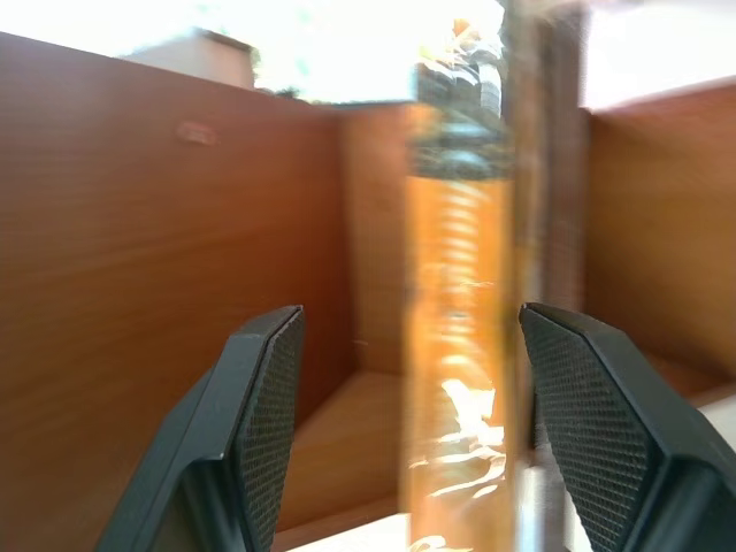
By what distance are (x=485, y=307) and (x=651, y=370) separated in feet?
0.130

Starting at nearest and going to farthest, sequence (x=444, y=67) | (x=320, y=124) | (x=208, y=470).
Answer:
(x=208, y=470), (x=444, y=67), (x=320, y=124)

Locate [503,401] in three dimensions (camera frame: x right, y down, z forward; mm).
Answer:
(32, 29, 107)

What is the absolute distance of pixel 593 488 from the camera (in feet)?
0.250

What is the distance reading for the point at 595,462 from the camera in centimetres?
7.5

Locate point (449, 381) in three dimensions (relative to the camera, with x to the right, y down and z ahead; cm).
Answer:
(2.0, 2.5, 10.9)

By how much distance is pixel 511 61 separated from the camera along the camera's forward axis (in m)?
0.100

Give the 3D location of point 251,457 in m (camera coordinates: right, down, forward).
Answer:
(-0.017, 0.026, 0.066)

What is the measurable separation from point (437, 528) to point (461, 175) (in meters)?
0.086

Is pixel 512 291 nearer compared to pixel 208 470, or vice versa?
pixel 208 470

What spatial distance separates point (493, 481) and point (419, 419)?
22 millimetres

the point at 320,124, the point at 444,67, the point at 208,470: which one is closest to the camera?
the point at 208,470

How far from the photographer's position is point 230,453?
61 mm

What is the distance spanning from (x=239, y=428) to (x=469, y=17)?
0.100 meters

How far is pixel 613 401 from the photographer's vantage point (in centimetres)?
6.9

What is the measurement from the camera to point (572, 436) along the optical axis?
8.4cm

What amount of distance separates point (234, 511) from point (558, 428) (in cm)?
6.3

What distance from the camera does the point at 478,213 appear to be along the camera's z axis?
10.5cm

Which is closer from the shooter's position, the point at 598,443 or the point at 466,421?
the point at 598,443

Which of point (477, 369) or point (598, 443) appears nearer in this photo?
point (598, 443)

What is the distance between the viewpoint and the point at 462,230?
106 mm

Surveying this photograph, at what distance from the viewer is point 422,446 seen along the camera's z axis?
112 millimetres

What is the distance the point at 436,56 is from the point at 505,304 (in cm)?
6.0
